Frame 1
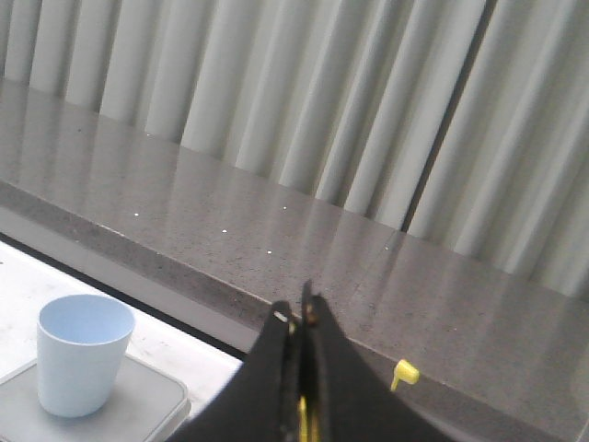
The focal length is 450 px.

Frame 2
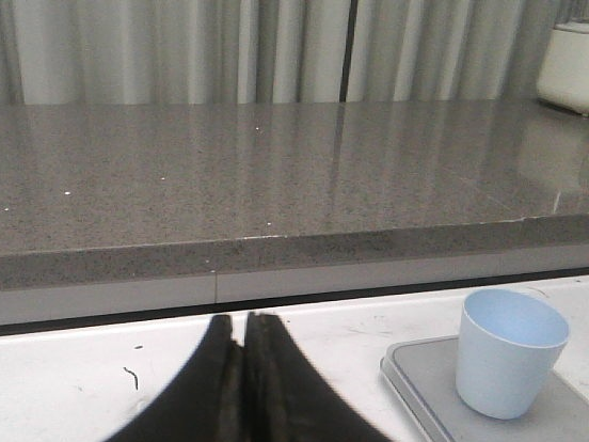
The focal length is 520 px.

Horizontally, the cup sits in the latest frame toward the right.
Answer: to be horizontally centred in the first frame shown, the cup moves right.
